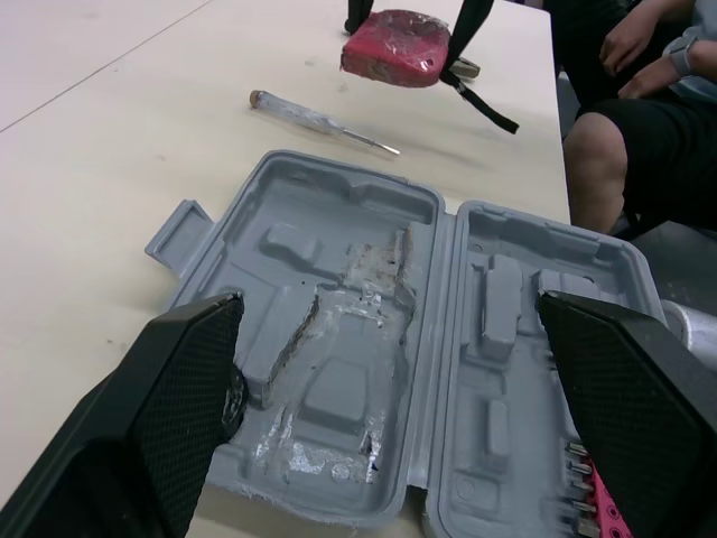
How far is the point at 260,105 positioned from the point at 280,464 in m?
0.280

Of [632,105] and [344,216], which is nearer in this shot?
[344,216]

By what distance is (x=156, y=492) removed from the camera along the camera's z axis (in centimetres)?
6.2

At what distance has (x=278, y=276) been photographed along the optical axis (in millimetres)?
231

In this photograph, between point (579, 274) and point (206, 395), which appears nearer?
point (206, 395)

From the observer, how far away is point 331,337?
0.214m

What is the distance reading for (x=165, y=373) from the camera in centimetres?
6.4

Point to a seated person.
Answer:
[627, 67]

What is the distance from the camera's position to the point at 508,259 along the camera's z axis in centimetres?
25.5

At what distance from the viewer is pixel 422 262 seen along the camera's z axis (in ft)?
0.809

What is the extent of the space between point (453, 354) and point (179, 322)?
15.5cm

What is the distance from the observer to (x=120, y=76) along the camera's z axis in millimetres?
356

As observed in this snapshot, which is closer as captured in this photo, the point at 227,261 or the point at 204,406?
the point at 204,406

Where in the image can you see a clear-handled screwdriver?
[319, 119]

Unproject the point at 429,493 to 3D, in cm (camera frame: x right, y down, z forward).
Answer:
(2.8, 8.3, 16.5)

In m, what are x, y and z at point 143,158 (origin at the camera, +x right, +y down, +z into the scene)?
(-0.140, -0.075, 0.290)

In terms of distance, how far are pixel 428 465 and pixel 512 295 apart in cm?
10.6

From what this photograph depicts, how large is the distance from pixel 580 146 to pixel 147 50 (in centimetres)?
71.4

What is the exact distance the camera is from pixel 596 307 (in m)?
0.084
